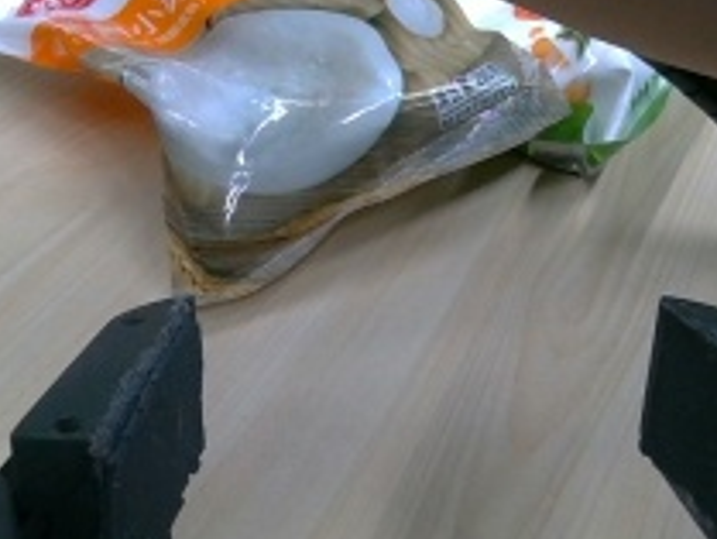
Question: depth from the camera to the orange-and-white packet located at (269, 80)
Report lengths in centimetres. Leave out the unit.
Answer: 24.7

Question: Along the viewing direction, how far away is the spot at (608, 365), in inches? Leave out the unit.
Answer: 8.7

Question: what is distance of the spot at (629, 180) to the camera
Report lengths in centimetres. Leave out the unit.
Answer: 28.1

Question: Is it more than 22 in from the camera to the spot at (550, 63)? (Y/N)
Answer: N

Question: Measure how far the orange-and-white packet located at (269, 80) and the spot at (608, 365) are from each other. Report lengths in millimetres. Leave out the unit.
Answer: 140

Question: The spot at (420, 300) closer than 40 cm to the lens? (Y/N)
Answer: Y

